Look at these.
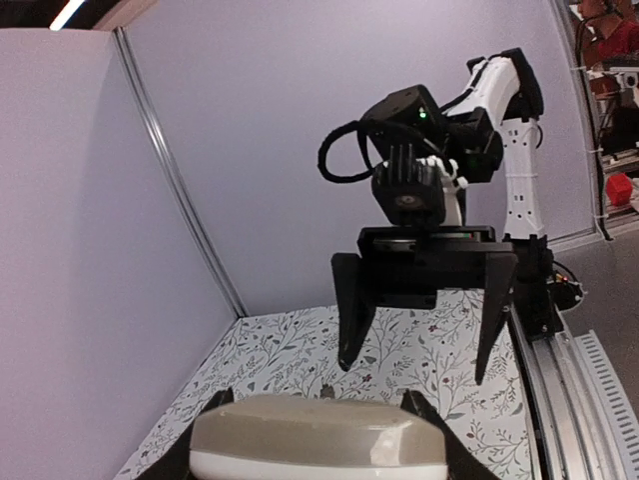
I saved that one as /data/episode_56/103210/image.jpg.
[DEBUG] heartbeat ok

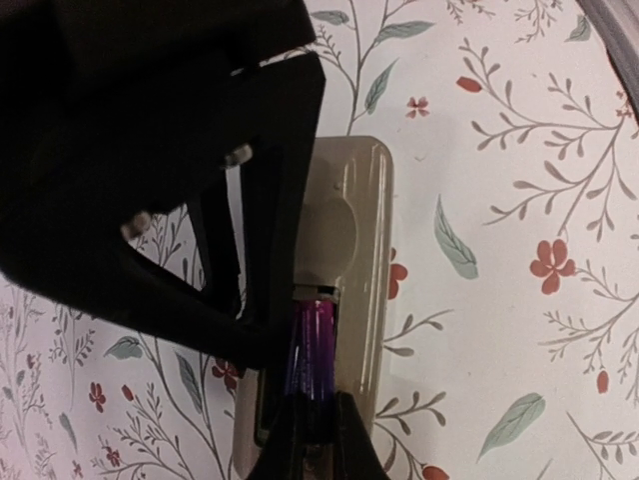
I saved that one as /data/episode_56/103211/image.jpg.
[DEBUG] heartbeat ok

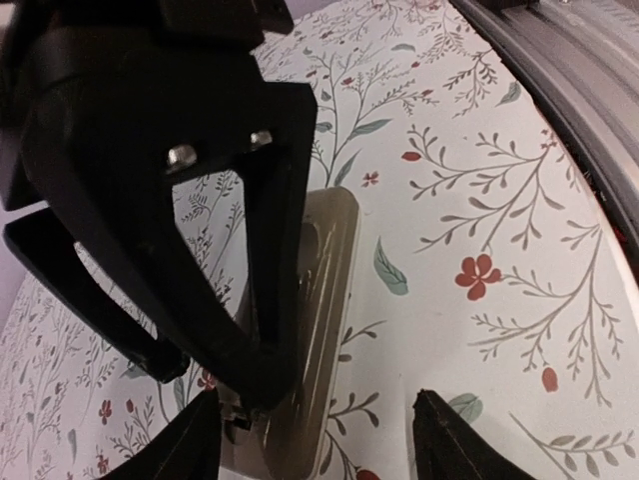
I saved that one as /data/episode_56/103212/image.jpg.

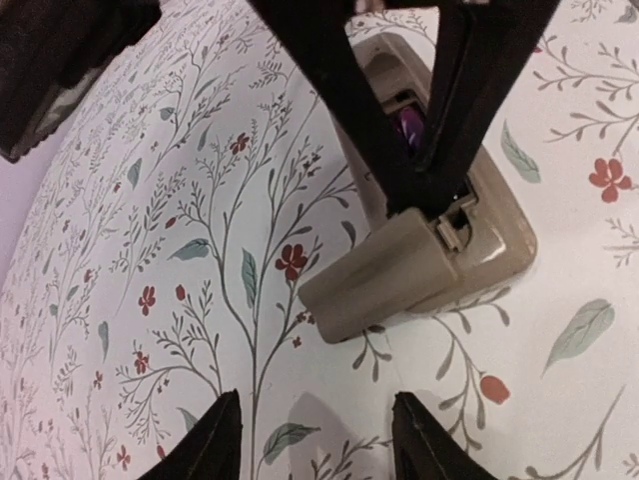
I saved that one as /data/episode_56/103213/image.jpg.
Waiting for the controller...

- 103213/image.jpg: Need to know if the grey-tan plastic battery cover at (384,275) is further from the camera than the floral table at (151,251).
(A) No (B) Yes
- (A) No
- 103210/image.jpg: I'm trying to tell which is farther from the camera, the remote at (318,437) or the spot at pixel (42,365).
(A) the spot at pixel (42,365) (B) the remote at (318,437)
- (A) the spot at pixel (42,365)
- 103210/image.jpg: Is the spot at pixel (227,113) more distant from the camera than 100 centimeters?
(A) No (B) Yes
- (A) No
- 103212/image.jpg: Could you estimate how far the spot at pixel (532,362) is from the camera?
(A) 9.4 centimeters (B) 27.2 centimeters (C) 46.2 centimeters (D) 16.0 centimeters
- (A) 9.4 centimeters
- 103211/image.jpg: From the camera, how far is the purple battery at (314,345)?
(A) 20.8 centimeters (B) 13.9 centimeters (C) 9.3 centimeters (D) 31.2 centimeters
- (C) 9.3 centimeters
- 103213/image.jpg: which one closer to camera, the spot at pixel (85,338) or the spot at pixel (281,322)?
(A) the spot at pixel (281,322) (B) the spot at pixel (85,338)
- (A) the spot at pixel (281,322)
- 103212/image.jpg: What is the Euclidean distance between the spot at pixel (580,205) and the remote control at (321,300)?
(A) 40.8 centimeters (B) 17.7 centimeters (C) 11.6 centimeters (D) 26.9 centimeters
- (C) 11.6 centimeters
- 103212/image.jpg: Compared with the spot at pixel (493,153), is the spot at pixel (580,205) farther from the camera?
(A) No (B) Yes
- (A) No
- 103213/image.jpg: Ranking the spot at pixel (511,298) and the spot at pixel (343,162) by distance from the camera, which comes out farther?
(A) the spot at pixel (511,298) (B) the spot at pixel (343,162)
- (B) the spot at pixel (343,162)
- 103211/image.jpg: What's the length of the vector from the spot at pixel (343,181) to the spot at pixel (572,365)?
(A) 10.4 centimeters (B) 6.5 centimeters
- (A) 10.4 centimeters
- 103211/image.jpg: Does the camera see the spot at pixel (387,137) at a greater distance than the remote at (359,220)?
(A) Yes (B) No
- (A) Yes
